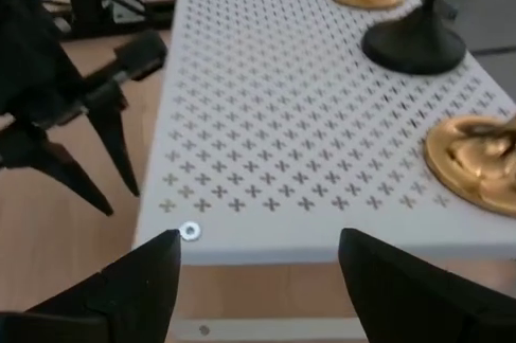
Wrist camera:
Q: I need the approach-axis distance from the fingertips to the black holder near (411, 44).
A: 15.1 cm along the approach axis.
Q: How do I reposition the tool tip sideways and up or down so it's aimed at the black holder near (411, 44)?
A: Jog 11.3 cm right and 6.3 cm up.
